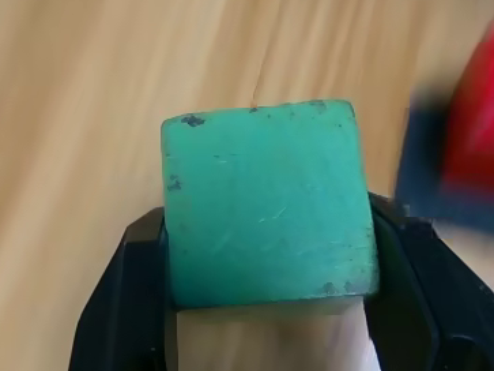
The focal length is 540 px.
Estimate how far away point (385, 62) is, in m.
0.208
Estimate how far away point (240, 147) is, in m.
0.116
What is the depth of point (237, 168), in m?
0.115
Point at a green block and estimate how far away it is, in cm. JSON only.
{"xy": [268, 221], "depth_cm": 11.1}
